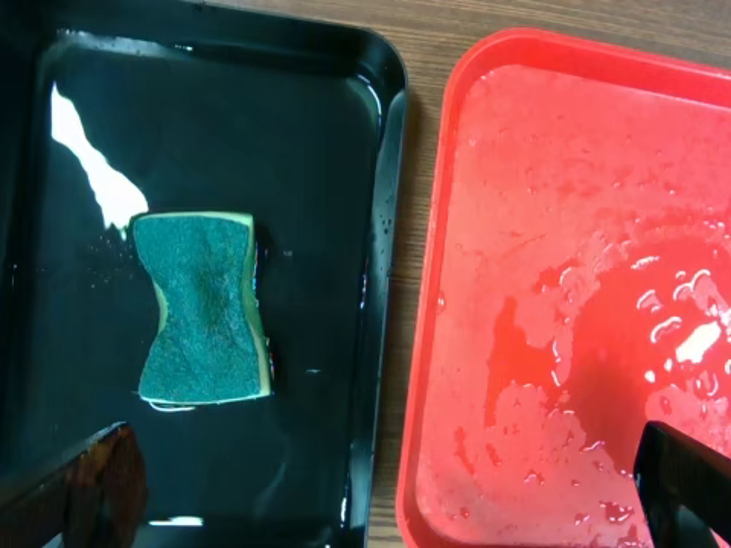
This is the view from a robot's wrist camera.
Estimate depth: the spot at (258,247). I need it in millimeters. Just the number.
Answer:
259
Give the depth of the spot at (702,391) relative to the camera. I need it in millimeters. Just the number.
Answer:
287
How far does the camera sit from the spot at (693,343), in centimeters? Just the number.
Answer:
28.6
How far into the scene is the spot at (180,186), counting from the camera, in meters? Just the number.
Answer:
0.255
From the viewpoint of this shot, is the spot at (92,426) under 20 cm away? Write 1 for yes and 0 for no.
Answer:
0
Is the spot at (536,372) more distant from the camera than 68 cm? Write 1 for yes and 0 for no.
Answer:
0
